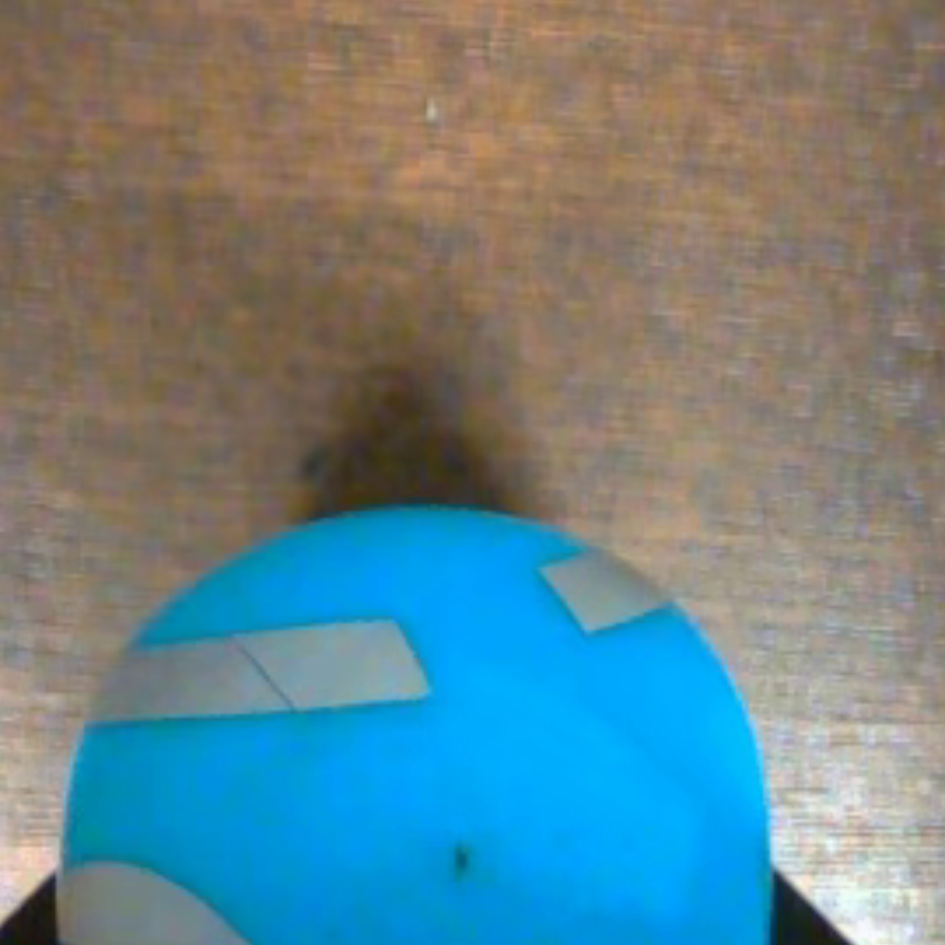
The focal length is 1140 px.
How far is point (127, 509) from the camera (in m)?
0.116
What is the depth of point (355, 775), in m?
0.064
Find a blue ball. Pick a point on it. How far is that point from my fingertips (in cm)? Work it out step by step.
Where the fingertips would meet: pixel (413, 853), depth ≈ 9.5 cm
Blue ball: pixel (414, 845), depth ≈ 6.3 cm
Forward = object depth − fingertip depth = 6.3 − 9.5 = -3.2 cm
Right of the fingertips ≈ 0.0 cm
Down from the fingertips ≈ -1.2 cm
Distance = √(forward² + right² + down²) = √((-3.2)² + 0.0² + (-1.2)²) = 3.4 cm
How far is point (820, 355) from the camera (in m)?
0.112
